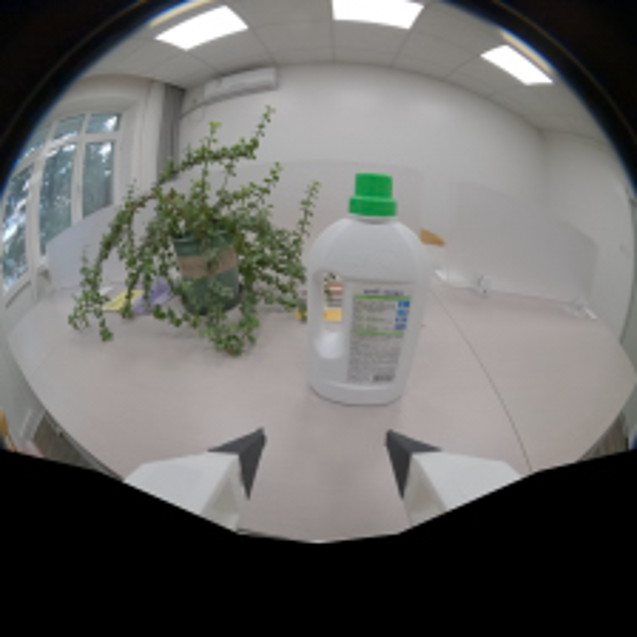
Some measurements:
### Looking at the white detergent bottle, how wide is it, in cm? Number only.
11.9

### distance camera the white detergent bottle
Report lengths in cm. Number only.
26.3

### Work out how far the green screw cap is from the camera's viewpoint. Report lengths in cm. Number only.
18.9

### Now find how far the green screw cap at (373, 197) is from the dark green pot at (189, 254). Report lengths in cm. Number only.
37.4

